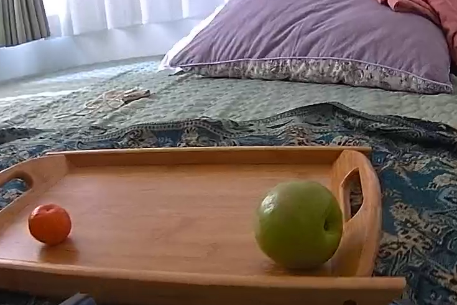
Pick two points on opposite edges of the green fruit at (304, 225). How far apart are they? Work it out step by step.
Real size ≈ 5.5 cm
Edges: (256, 225), (342, 225)
Size in the image = 342 - 256 = 86 px
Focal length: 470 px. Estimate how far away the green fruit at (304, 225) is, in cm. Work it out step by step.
Distance from the camera = focal length × real size / size in the image = 470 × 5.5 / 86 = 30.1 cm
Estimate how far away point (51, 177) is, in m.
0.487
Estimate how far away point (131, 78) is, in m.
1.252
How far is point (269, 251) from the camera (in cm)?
28.3
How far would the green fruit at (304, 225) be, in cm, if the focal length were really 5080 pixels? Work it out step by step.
Distance from the camera = focal length × real size / size in the image = 5080 × 5.5 / 86 = 324.9 cm
